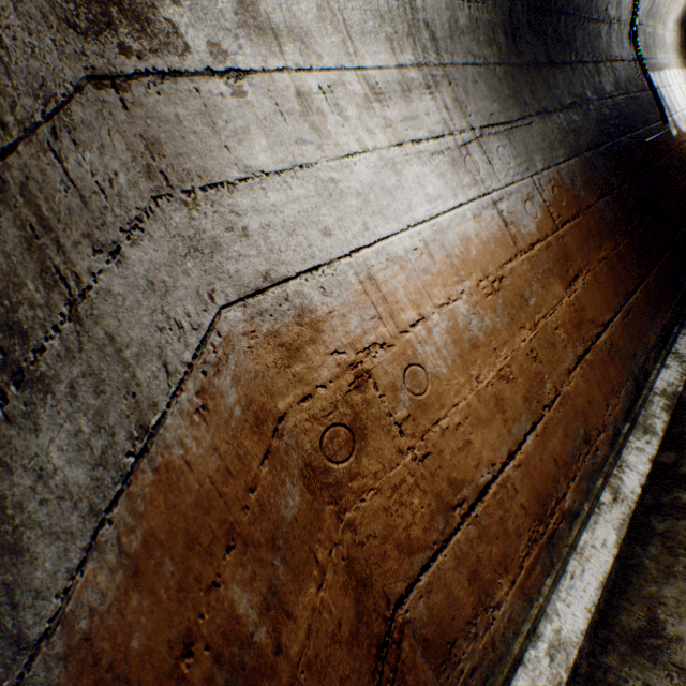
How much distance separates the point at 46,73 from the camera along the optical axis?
0.82 metres

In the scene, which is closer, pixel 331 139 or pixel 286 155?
pixel 286 155

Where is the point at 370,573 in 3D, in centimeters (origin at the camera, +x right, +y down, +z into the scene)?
(8, 65, 97)

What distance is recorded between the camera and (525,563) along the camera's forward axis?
1.27 metres

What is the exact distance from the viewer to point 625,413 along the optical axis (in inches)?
74.2

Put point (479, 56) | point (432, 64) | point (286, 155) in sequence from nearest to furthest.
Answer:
point (286, 155), point (432, 64), point (479, 56)

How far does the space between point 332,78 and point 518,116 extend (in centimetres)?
134

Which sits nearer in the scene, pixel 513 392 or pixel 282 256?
pixel 282 256

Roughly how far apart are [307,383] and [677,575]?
154 cm

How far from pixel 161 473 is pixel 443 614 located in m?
0.94

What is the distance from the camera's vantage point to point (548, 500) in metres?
1.41

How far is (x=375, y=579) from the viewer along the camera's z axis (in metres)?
0.97

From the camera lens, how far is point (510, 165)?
186 cm

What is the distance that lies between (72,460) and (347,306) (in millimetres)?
802

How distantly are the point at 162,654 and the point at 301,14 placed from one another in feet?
6.35

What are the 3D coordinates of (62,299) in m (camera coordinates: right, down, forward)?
(-0.62, -0.10, 0.76)

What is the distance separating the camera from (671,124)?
3.80m

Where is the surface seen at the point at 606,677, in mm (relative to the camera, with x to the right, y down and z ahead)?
(843, 1073, 1099)

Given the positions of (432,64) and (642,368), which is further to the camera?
(642,368)

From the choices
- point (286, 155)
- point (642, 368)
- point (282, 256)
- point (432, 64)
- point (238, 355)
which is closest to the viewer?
point (238, 355)

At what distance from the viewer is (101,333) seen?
78 centimetres

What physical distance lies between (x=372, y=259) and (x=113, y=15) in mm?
971

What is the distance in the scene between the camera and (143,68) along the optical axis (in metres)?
0.95
